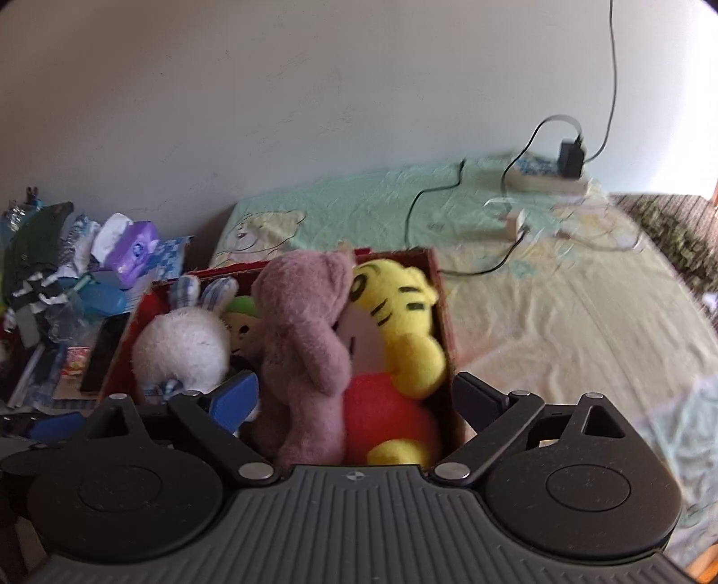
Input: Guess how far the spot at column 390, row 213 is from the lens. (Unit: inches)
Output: Somewhere near 21.4 in.
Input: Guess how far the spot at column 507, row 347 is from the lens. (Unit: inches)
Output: Somewhere near 13.1 in.
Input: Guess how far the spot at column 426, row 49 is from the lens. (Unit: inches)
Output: Somewhere near 18.7 in.
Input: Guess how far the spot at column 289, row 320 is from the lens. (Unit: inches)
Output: Somewhere near 7.9 in.
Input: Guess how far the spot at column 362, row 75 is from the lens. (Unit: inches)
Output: Somewhere near 20.0 in.
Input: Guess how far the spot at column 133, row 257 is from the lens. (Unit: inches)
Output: Somewhere near 21.4 in.
